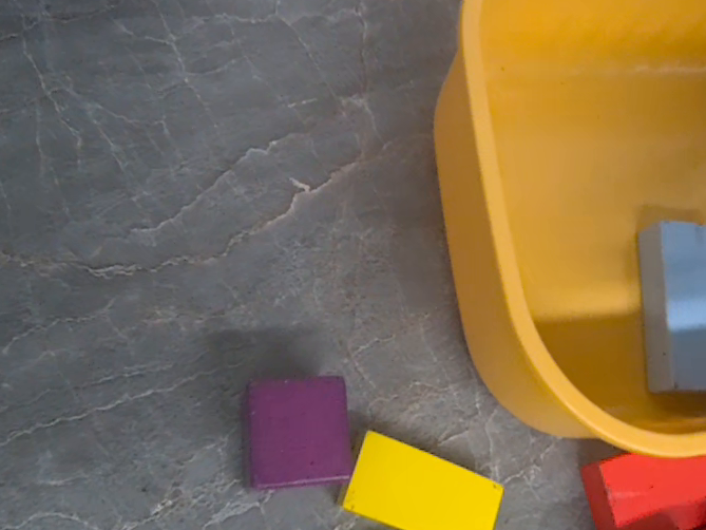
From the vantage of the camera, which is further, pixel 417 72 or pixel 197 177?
pixel 417 72

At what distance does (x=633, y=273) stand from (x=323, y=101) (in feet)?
0.44

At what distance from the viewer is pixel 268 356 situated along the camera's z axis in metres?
0.24

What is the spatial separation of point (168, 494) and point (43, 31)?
153 mm

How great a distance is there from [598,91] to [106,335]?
0.21 meters

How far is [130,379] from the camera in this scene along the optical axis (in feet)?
0.74

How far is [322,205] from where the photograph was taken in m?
0.26

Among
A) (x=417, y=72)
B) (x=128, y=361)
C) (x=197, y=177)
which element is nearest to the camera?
(x=128, y=361)

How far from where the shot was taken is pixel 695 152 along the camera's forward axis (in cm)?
29.5

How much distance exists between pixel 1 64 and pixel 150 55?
0.05 m

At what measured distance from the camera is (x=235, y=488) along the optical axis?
0.22m

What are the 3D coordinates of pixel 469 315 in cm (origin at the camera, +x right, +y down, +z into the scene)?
(3.7, 1.6, 22.4)

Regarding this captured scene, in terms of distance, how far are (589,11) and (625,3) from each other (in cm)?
1.4

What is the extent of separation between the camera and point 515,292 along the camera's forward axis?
19.0 centimetres

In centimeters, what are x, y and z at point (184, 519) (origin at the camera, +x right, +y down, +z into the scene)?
(-5.2, 7.5, 21.8)

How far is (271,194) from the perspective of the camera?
0.25m

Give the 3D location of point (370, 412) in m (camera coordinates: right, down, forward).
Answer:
(0.007, 0.048, 0.239)

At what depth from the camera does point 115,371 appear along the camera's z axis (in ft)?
0.74

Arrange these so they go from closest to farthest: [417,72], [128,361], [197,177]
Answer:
[128,361]
[197,177]
[417,72]

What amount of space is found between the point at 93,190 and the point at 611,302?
190mm

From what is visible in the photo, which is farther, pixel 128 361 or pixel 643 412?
pixel 643 412

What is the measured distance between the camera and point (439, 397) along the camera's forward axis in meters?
0.25
